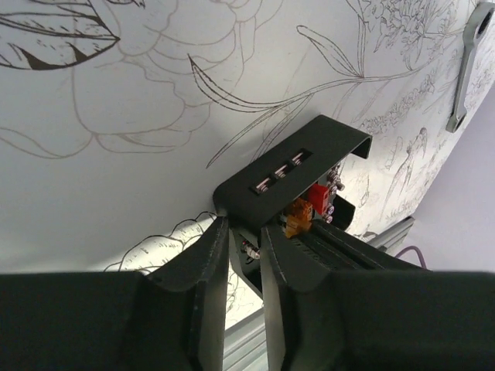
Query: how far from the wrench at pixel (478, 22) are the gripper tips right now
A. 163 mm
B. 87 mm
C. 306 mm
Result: C
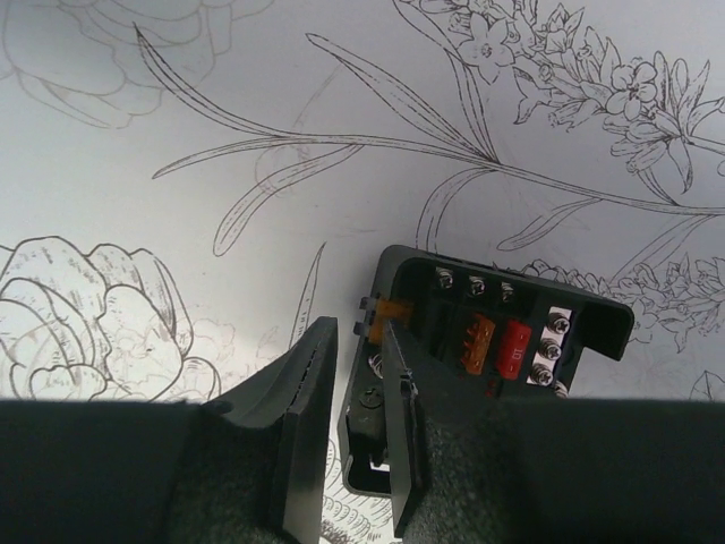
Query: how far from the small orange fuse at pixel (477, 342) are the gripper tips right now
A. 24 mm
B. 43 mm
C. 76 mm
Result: B
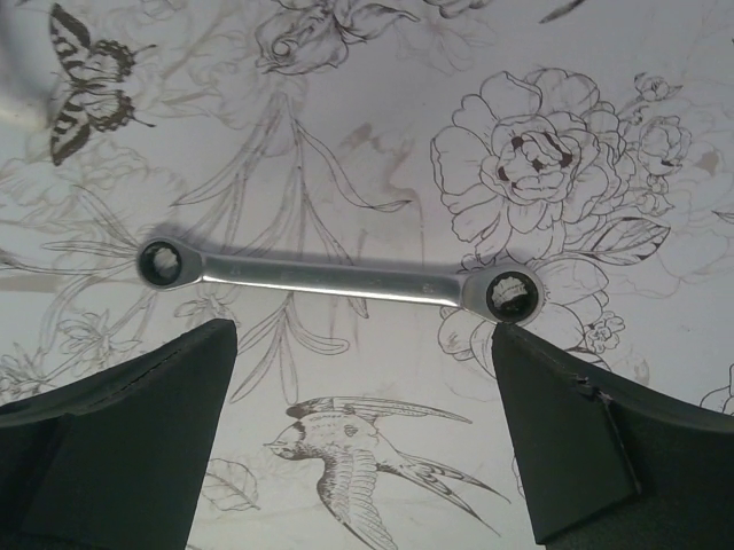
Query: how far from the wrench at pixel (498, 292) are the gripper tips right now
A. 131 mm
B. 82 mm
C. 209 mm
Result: A
